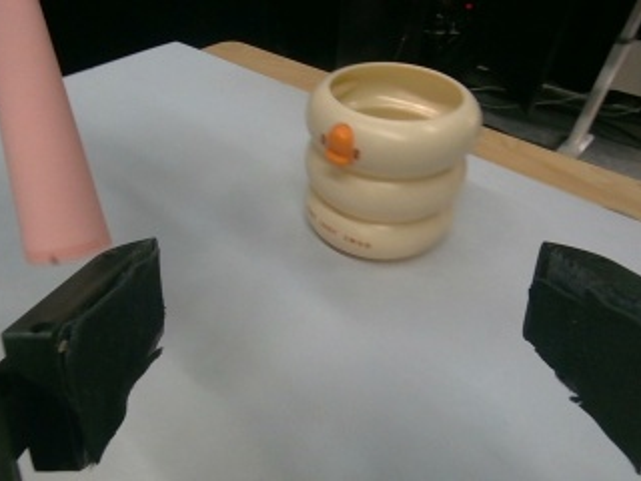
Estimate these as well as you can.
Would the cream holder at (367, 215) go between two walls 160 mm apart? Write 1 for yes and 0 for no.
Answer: 1
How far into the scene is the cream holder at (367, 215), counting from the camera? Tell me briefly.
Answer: The cream holder at (367, 215) lies at roughly 259 mm from the camera.
